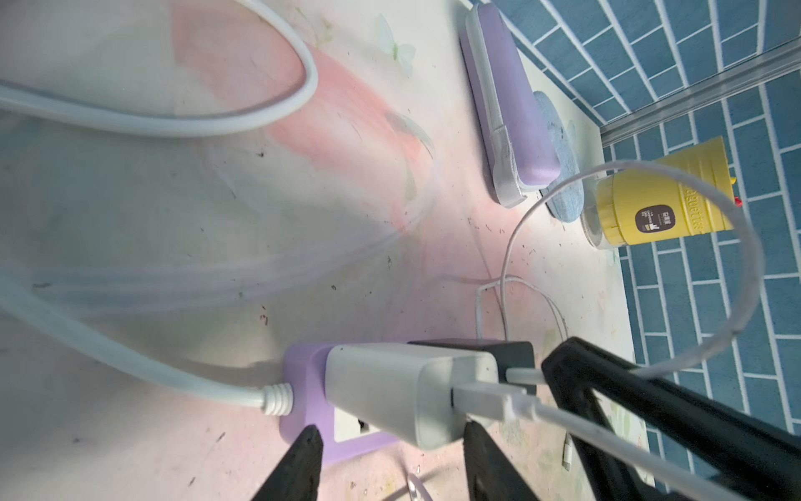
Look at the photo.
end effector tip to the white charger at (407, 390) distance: 1.5 centimeters
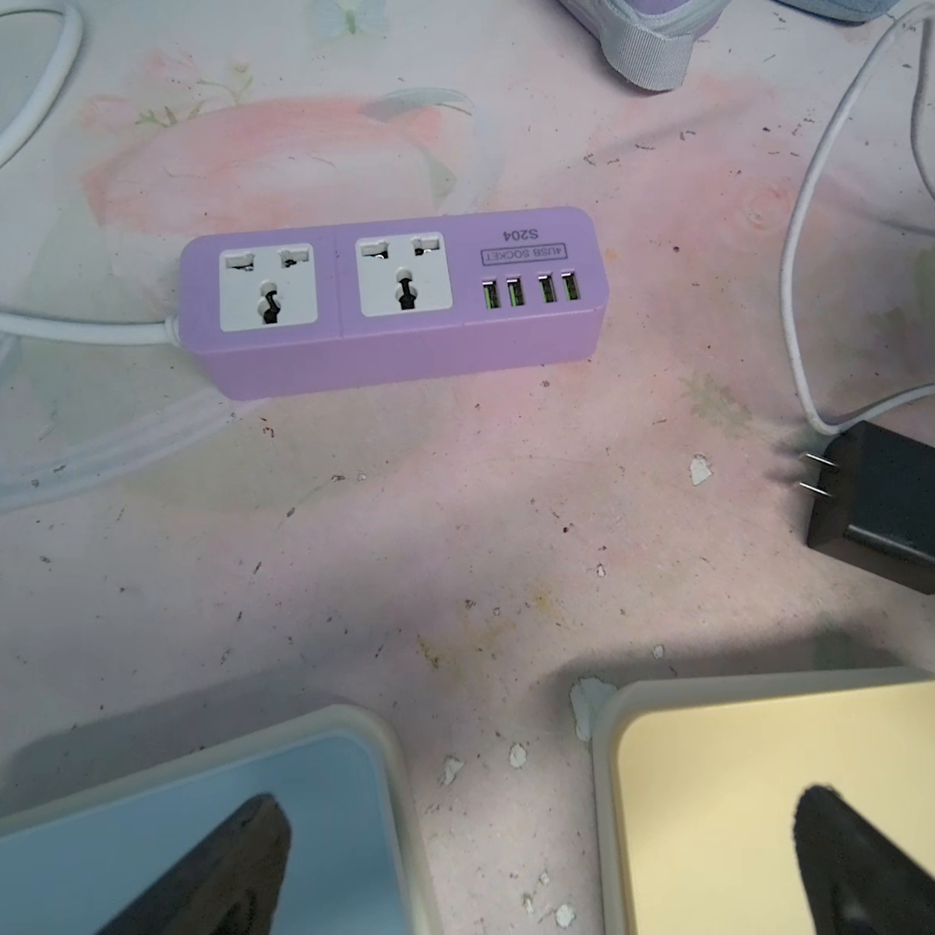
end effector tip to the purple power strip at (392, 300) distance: 16.4 centimeters
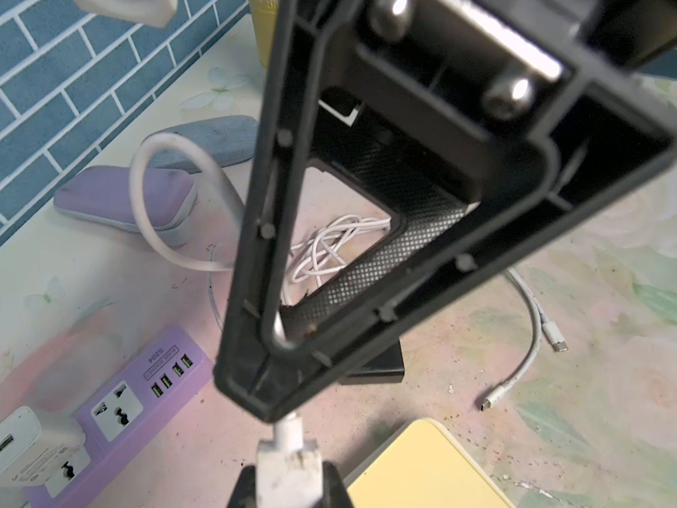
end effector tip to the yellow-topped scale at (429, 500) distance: 19.2 centimeters
